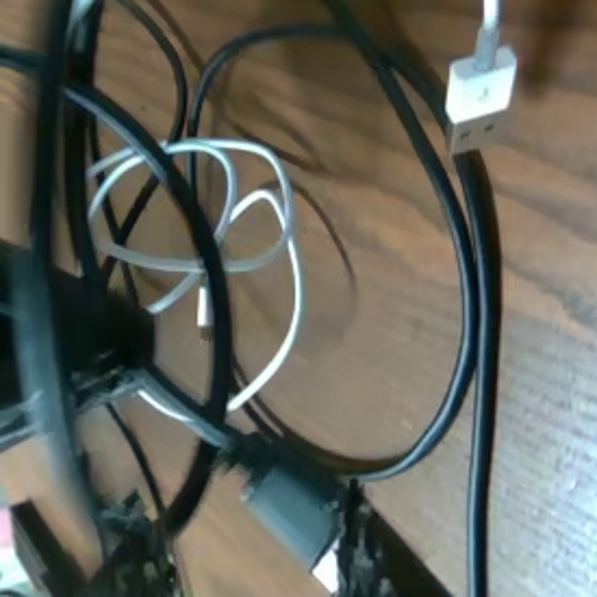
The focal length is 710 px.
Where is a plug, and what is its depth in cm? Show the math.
Pixel: (483, 79)
Opposite edges: (448, 96), (509, 103)
Size in the image = √((509 − 448)² + (103 − 96)²) = 61 px
Real size ≈ 1.5 cm
Distance = focal length × real size ÷ size in the image = 710 × 1.5 ÷ 61 = 17.5 cm
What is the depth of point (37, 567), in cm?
63.1
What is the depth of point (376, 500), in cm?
25.2
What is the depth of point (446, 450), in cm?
21.9
